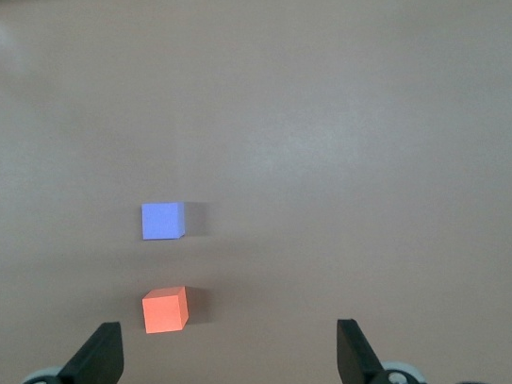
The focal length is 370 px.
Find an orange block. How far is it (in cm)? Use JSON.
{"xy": [164, 305], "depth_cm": 61.8}
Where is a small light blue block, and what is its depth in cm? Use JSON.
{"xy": [162, 218], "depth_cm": 61.1}
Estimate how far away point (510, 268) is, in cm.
66.6
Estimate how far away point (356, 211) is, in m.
0.666
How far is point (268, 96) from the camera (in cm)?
66.2
